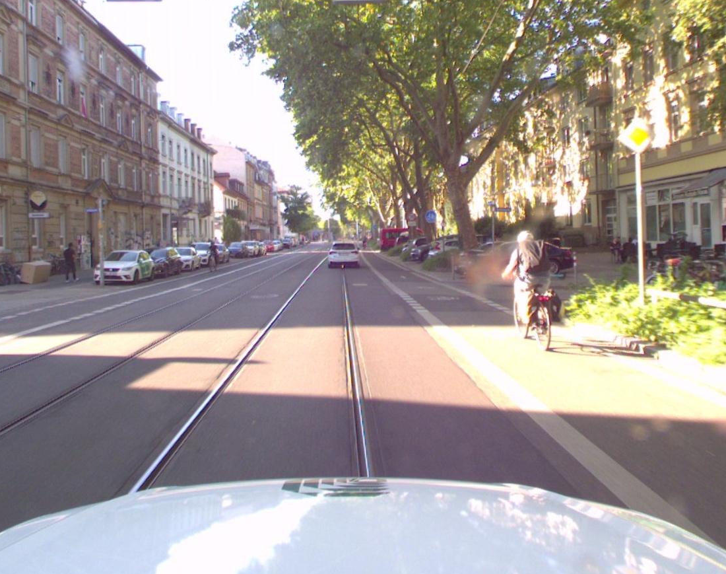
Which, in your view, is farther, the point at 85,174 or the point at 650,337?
the point at 85,174

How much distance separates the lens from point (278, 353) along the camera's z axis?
28.3ft

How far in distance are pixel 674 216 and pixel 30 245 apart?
35.9 metres

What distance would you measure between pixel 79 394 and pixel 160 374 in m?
1.06

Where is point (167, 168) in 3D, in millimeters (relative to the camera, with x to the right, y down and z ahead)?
(-17445, -10346, 55075)

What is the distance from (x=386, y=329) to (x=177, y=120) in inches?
2241

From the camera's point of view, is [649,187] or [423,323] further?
[649,187]

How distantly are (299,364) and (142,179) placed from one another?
43.9 metres

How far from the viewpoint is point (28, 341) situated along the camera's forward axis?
10649 millimetres

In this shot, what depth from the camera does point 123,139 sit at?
43.4 m

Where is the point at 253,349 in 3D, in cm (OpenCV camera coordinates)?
(-163, 88, 932)

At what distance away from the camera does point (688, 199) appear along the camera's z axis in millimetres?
31884

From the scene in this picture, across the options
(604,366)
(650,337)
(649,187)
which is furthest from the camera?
(649,187)

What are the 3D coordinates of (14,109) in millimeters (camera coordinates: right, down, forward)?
(-16246, -8083, 28144)

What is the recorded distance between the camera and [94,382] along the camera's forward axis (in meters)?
7.13

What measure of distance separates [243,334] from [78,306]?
8.71 meters

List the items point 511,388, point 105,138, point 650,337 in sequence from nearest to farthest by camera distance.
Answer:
point 511,388 < point 650,337 < point 105,138

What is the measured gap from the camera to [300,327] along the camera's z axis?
36.9 ft

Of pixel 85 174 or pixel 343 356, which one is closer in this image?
pixel 343 356

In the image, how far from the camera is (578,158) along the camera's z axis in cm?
4554

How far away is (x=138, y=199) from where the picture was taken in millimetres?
46980

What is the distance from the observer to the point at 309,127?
37842 mm

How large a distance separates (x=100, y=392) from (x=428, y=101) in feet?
89.8
